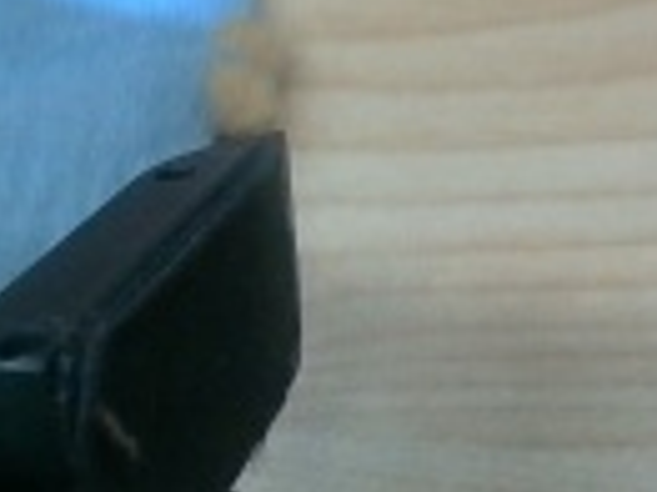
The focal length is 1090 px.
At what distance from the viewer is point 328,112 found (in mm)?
151

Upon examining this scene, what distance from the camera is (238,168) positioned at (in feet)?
0.303

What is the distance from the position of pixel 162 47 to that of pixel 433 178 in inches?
1.46

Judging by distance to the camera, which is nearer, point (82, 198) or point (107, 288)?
point (107, 288)

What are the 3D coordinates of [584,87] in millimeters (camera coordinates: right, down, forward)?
(35, -22, 147)

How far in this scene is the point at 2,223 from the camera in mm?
127

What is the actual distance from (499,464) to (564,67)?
0.058m

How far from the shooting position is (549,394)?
12.3 centimetres

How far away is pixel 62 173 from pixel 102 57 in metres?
0.020

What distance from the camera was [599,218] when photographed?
0.440 feet

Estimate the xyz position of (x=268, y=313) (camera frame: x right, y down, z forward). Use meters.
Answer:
(-0.004, 0.005, 0.095)

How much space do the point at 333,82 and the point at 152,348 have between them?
0.084 metres

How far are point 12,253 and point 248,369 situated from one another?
44 millimetres

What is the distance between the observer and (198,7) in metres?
0.151

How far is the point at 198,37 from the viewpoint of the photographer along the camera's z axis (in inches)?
5.74

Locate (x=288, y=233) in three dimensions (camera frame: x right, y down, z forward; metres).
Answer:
(-0.003, -0.001, 0.099)

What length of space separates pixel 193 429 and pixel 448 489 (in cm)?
4.5

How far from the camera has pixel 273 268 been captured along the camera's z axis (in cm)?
9.6

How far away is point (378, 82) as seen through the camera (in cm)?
15.3
